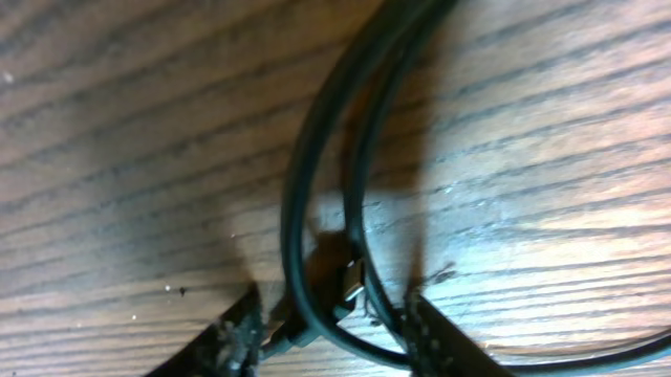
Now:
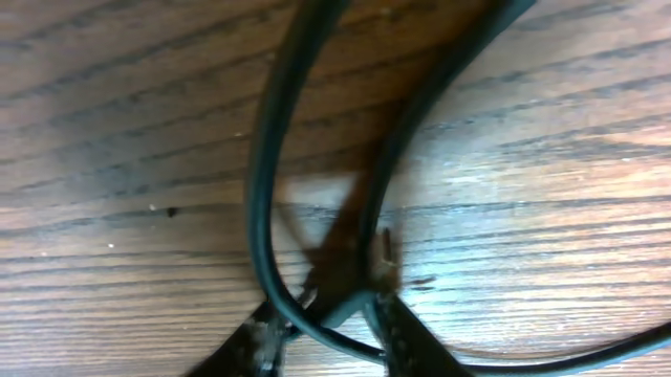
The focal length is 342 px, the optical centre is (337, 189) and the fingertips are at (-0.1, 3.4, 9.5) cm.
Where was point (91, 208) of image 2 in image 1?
[119, 290]
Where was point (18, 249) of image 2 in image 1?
[59, 322]
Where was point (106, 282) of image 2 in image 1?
[129, 345]
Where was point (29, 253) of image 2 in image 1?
[67, 325]
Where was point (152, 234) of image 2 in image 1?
[168, 307]
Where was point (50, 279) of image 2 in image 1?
[83, 344]
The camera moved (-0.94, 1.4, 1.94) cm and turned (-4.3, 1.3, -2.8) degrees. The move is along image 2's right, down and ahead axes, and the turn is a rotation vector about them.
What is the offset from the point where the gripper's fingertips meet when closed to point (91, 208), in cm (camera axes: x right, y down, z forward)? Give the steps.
Match in image 1: (119, 290)
Lens distortion: small
Corrected for the turn = (119, 290) rotated by (4.3, -1.3, 2.8) degrees = (108, 253)
Shift in y = 253 - 208 = 45 px
Pixels from centre = 253 - 189 = 64 px
Depth = (focal length * move down - pixels from centre * move ahead) / shift = (342 * 1.4 - 64 * 1.94) / 45 = (478.8 - 124.16) / 45 = 354.64 / 45 = 7.9 cm
Right of the camera = (x - centre x) * depth / focal length = (91 - 337) * 7.9 / 342 = -5.7 cm
Down from the camera = (y - centre y) * depth / focal length = (208 - 189) * 7.9 / 342 = 0.4 cm
Offset = (right, down, depth) - fingertips = (-5.7, 0.4, 7.9) - (-0.1, 3.4, 9.5) = (-5.6, -3.0, -1.6) cm
Between the fingers? no
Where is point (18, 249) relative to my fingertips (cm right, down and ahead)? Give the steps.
Match in image 1: (59, 322)
Lens distortion: small
Corrected for the turn = (59, 322) rotated by (4.3, -1.3, 2.8) degrees = (47, 282)
Shift in y = 282 - 249 = 33 px
Pixels from centre = 282 - 189 = 93 px
Depth = (focal length * move down - pixels from centre * move ahead) / shift = (342 * 1.4 - 93 * 1.94) / 33 = (478.8 - 180.42) / 33 = 298.38 / 33 = 9.0 cm
Right of the camera = (x - centre x) * depth / focal length = (18 - 337) * 9.0 / 342 = -8.4 cm
Down from the camera = (y - centre y) * depth / focal length = (249 - 189) * 9.0 / 342 = 1.6 cm
Offset = (right, down, depth) - fingertips = (-8.4, 1.6, 9.0) - (-0.1, 3.4, 9.5) = (-8.3, -1.8, -0.5) cm
Between the fingers? no
